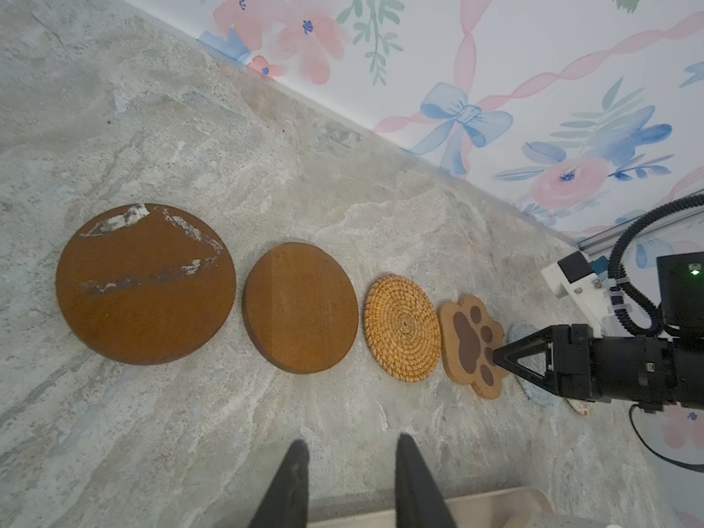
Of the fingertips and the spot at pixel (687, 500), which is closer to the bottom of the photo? the spot at pixel (687, 500)
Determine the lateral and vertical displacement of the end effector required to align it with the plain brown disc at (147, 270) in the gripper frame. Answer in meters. 0.136 m left / 0.020 m down
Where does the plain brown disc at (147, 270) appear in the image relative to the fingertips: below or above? above
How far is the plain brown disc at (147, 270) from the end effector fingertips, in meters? 0.202 m
